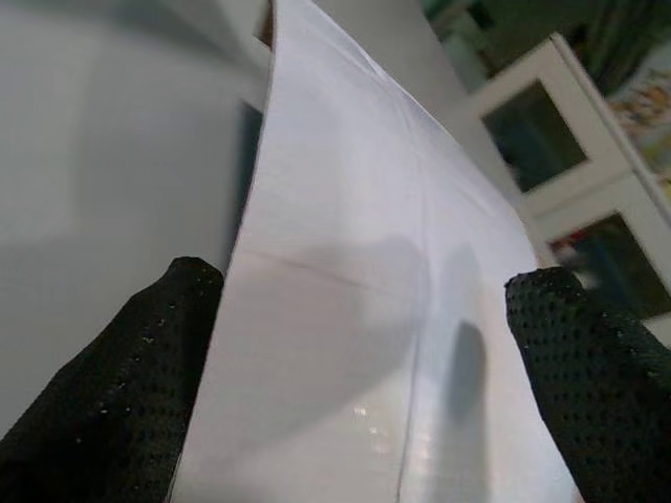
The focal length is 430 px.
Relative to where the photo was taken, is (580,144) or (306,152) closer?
(306,152)

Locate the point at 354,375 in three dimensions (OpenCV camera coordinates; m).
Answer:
(0.004, 0.025, 0.082)

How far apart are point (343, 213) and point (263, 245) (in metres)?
0.024

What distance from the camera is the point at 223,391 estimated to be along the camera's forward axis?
6.5 cm

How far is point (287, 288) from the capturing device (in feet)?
0.253

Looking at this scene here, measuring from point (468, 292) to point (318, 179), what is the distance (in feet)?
0.181

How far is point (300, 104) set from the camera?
0.096m

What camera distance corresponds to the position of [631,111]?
3.279 ft

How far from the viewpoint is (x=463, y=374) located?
10.4 cm

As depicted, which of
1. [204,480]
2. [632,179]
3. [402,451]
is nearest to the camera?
[204,480]

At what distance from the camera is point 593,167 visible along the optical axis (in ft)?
2.898

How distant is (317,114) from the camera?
99mm

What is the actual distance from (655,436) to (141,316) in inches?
3.08

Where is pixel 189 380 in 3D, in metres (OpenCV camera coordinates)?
(-0.026, 0.024, 0.074)

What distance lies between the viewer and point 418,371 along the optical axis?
0.096 m

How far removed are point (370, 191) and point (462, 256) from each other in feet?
0.126

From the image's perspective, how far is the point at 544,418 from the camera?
0.259 feet

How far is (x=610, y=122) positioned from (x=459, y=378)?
98.0 centimetres

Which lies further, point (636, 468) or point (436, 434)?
point (436, 434)

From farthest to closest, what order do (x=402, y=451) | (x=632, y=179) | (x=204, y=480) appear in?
(x=632, y=179), (x=402, y=451), (x=204, y=480)

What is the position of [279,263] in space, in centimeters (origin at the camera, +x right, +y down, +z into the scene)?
(-1.0, 0.3, 7.8)

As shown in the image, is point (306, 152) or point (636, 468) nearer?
point (636, 468)

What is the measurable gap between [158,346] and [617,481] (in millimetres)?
73
